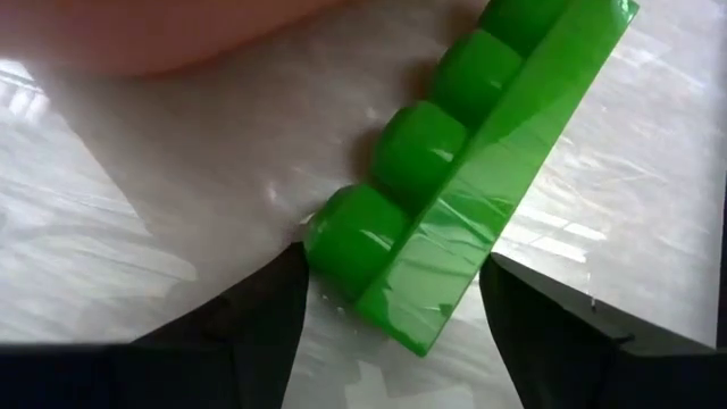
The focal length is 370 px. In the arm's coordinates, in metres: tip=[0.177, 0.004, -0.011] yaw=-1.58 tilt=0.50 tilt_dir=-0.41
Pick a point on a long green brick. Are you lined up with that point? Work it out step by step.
Long green brick: at (465, 170)
Going straight down, the gripper lands at: (400, 268)
Offset right in the picture: about 0.012 m
Offset up in the picture: about 0.026 m
Picture right, in the arm's axes = (cos(yaw), sin(yaw)) = (cos(-1.58), sin(-1.58)) = (-0.009, -1.000)
Picture up, in the arm's axes = (-sin(yaw), cos(yaw)) = (1.000, -0.009)
Move = offset right * picture right + offset up * picture up = 0.012 * (-0.009, -1.000) + 0.026 * (1.000, -0.009) = (0.026, -0.012) m
Target = tip + move = (0.177, 0.004) + (0.026, -0.012) = (0.203, -0.008) m
Distance to move = sqrt(0.026^2 + (-0.012)^2) = 0.029 m
Lined up (within 0.02 m)? 0.029 >= 0.02, so no
